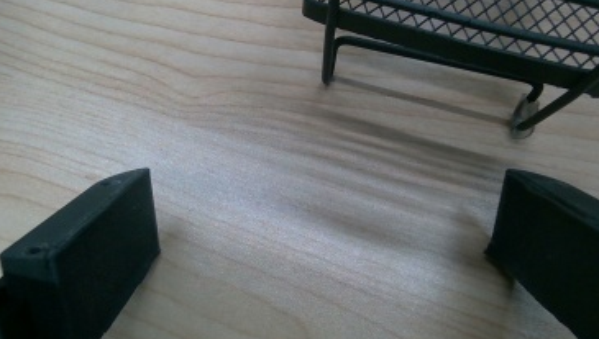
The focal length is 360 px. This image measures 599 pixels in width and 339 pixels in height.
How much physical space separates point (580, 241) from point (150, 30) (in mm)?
142

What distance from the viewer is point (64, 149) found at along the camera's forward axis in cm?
11.0

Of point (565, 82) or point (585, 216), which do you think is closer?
point (585, 216)

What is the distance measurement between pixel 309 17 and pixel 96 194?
2.69 inches

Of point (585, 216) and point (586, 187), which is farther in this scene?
point (586, 187)

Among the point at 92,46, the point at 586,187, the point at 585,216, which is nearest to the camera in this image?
the point at 585,216

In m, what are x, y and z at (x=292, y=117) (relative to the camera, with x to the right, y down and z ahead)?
(-0.002, -0.017, 0.116)

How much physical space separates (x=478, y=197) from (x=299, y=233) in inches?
2.10

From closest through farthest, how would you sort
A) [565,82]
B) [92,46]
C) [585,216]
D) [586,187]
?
1. [585,216]
2. [565,82]
3. [586,187]
4. [92,46]

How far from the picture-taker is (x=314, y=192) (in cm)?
10.5

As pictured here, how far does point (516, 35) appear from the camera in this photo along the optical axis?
0.258 ft

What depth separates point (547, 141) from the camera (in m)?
0.113

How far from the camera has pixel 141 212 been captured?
77 mm

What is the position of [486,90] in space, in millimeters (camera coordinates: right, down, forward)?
(64, -27, 121)

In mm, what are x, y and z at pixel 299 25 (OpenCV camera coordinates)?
(0, -55, 133)

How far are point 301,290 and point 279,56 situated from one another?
0.262 ft

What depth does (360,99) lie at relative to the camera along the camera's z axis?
4.69 inches

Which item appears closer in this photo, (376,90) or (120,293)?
(120,293)

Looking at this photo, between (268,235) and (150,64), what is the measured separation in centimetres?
7.5

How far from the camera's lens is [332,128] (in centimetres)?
11.4

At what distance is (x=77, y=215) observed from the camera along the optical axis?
0.062m

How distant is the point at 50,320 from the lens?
0.056 meters

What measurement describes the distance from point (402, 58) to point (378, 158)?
42mm
